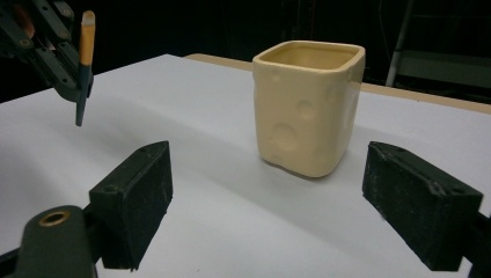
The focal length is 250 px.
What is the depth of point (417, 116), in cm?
33.4
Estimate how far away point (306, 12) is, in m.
1.913
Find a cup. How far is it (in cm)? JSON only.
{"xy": [307, 72], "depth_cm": 18.7}
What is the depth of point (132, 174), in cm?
7.0
